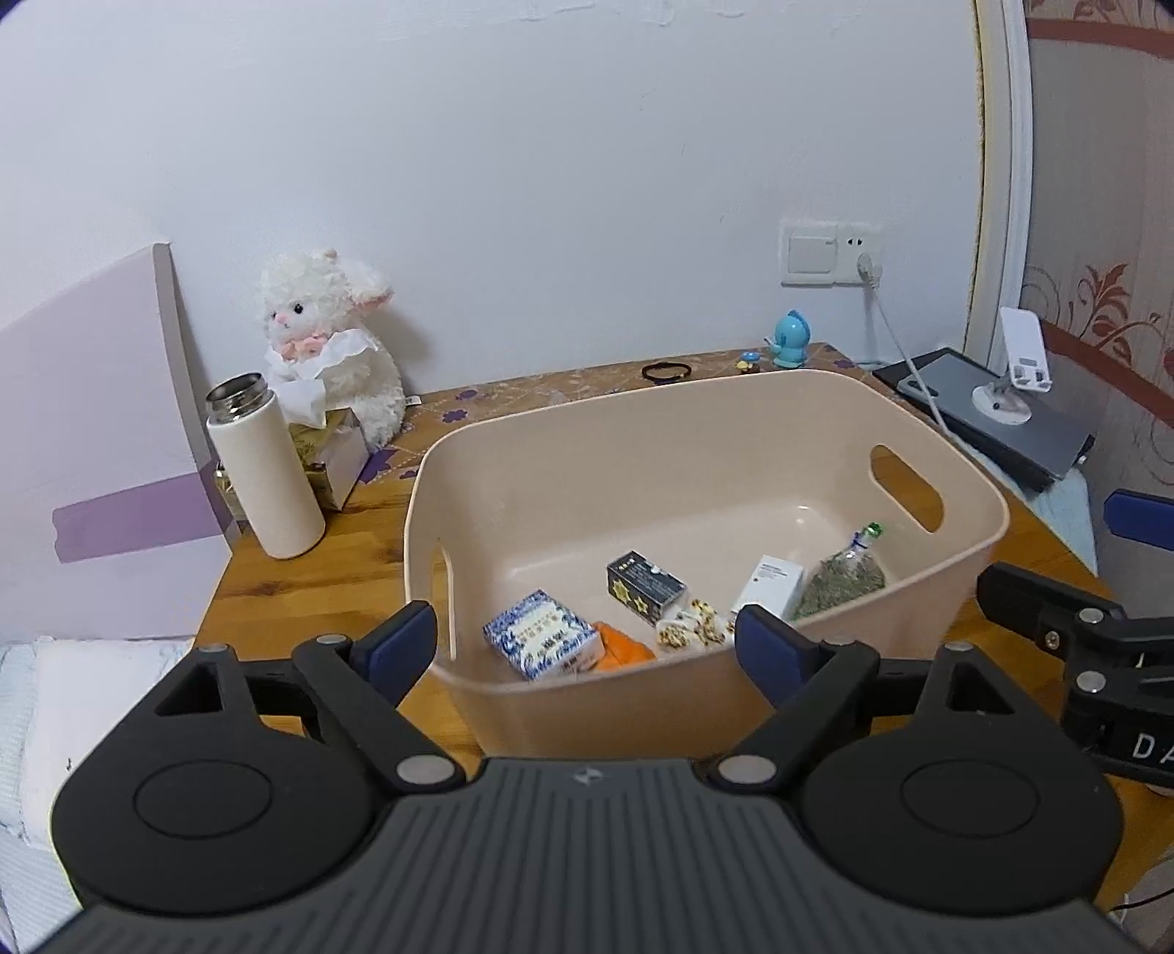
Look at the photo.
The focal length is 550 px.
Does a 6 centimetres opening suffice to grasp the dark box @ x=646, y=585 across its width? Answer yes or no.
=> yes
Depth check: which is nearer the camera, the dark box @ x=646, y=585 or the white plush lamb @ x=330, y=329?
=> the dark box
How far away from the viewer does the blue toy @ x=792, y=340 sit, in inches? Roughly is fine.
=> 25 inches
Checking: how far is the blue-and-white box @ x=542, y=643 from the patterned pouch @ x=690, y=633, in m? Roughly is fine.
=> 0.08 metres
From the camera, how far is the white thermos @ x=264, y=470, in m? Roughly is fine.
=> 0.37 metres
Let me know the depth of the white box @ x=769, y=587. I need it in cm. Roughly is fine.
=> 33 centimetres
